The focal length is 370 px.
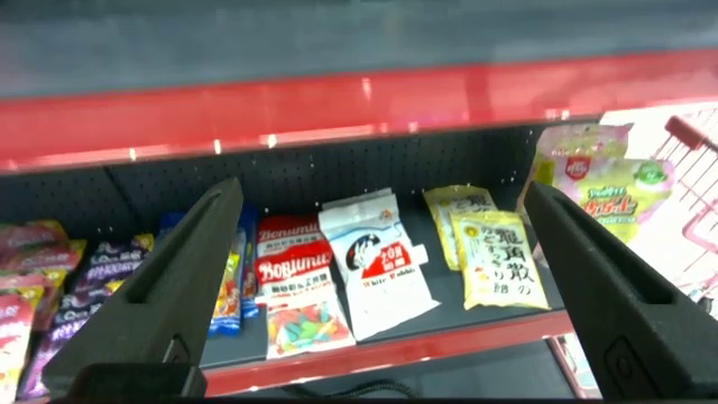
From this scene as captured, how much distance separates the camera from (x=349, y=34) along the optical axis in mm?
287

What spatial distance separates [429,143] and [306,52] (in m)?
0.459

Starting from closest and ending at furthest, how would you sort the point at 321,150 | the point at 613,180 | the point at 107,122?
the point at 107,122 < the point at 613,180 < the point at 321,150

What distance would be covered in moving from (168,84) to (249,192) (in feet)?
1.539

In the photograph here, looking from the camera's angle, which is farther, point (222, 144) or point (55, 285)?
point (55, 285)

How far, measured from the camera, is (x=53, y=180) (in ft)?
1.998

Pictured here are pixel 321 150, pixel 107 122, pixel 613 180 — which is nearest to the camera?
pixel 107 122

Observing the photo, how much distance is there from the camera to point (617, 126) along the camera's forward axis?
59.0cm

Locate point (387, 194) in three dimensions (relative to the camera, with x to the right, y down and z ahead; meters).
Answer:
(0.051, -0.021, 0.666)

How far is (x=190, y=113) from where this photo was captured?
0.761ft

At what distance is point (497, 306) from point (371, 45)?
1.556 ft

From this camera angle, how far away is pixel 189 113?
232mm

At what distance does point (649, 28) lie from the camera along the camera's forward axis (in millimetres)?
289

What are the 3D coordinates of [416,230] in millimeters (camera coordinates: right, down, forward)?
(108, 46, 699)

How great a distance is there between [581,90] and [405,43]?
130mm

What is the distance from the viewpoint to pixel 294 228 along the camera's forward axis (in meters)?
0.696

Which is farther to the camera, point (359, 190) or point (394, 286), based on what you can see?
point (359, 190)

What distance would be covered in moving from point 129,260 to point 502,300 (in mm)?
629

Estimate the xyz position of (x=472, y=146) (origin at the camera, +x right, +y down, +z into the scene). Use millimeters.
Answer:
(219, -115, 714)

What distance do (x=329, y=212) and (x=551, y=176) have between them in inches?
14.17

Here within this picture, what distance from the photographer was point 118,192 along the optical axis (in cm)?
64.7

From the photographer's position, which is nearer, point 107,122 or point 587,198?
point 107,122

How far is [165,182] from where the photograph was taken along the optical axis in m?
0.650
